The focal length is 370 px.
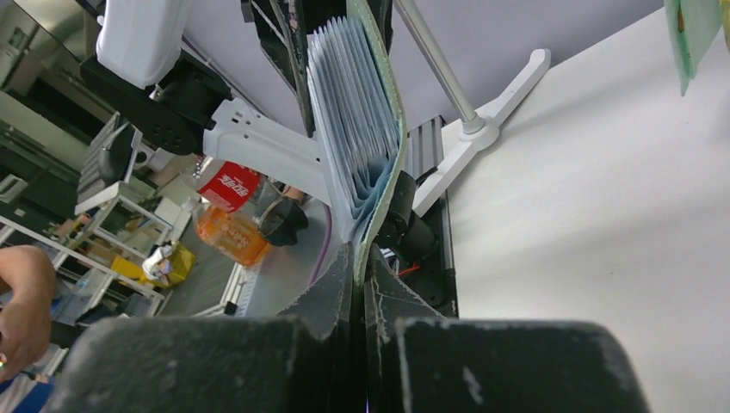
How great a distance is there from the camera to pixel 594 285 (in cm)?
36.7

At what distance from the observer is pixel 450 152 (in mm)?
589

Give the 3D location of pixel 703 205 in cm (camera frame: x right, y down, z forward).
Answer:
(32.1, -0.2, 34.7)

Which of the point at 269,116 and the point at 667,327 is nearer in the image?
the point at 667,327

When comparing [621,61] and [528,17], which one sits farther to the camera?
[528,17]

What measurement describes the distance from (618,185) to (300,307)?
1.468 feet

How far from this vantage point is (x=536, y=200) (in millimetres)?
471

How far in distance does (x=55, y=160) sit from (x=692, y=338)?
19.032 feet

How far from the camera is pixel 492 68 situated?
2.162ft

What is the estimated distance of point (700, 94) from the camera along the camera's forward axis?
414 mm

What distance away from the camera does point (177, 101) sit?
39.7cm

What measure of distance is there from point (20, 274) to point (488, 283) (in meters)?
1.019

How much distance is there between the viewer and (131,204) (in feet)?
14.103

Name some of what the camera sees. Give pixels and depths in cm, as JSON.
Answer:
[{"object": "fanned sleeves", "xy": [355, 129], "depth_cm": 12.1}]

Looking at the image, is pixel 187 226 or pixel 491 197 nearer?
pixel 491 197

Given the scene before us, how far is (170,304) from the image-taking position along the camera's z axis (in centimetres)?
324.0

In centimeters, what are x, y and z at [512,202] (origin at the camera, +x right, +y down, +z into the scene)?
(19.9, -0.7, 49.4)

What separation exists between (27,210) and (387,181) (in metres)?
5.650
